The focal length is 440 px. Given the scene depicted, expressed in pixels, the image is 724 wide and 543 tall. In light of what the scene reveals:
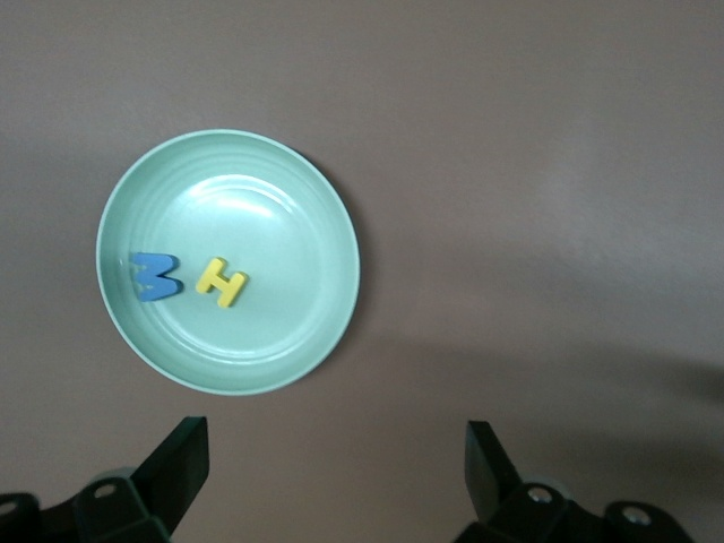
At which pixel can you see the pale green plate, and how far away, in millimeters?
(328, 191), 314 millimeters

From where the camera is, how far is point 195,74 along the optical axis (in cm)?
33.1

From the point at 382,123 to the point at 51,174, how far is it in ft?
0.872

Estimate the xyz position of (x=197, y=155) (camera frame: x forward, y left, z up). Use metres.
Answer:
(0.326, 0.126, 0.090)

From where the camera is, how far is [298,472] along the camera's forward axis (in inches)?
14.80

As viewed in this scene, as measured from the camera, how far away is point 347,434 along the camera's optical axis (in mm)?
369

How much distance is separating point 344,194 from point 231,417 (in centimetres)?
21.1

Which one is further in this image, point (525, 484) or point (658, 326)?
point (658, 326)

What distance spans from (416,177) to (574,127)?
123 millimetres

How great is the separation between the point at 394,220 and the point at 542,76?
152 mm

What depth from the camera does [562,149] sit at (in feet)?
1.084

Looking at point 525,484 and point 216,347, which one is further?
point 216,347

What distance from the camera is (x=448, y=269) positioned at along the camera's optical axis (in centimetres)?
34.6

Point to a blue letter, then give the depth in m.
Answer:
(155,275), 0.343 m

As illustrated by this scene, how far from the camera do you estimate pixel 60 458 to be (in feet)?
1.252

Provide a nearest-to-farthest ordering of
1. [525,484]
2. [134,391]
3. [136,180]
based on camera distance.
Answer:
[525,484] → [136,180] → [134,391]

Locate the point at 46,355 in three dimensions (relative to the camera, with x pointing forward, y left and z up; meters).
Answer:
(0.368, 0.270, -0.067)

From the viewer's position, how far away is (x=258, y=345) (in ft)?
1.157

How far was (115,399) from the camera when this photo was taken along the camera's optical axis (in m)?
0.372
